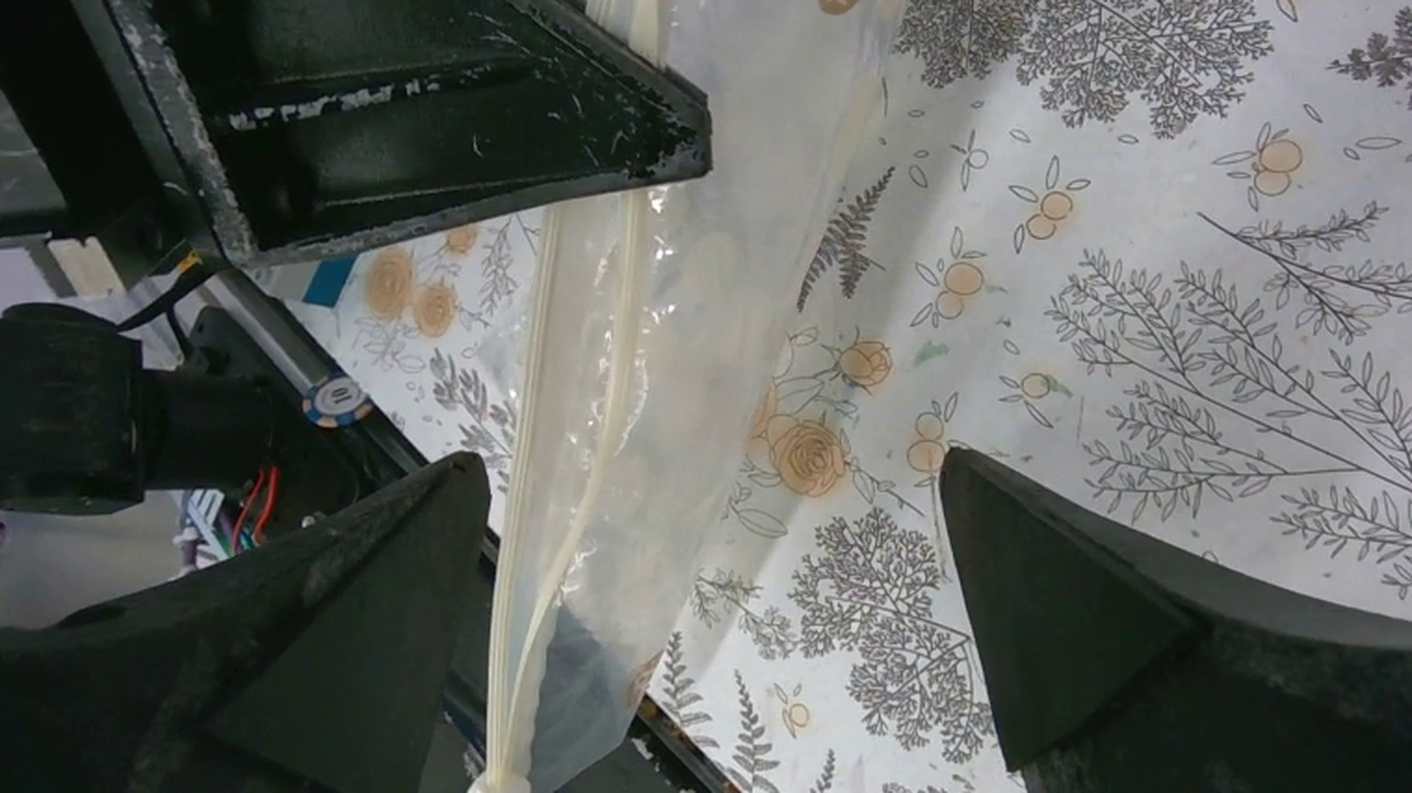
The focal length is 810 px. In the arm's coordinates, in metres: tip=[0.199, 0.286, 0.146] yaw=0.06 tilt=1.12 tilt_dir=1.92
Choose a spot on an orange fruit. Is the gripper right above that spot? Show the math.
Orange fruit: pixel (963, 277)
Where the gripper would land: (931, 483)
Offset right in the picture ≈ 0.015 m
Offset up in the picture ≈ 0.068 m
Picture right, in the arm's axes = (cos(yaw), sin(yaw)) = (cos(0.06), sin(0.06)) = (0.998, 0.060)
Picture up, in the arm's axes = (-sin(yaw), cos(yaw)) = (-0.060, 0.998)
Move = offset right × picture right + offset up × picture up = 0.015 × (0.998, 0.060) + 0.068 × (-0.060, 0.998) = (0.011, 0.069) m
Goal = tip + move = (0.199, 0.286) + (0.011, 0.069) = (0.210, 0.355) m
Length of the move = √(0.011² + 0.069²) = 0.070 m
Lined up (within 0.02 m)? 0.070 ≥ 0.02, so no
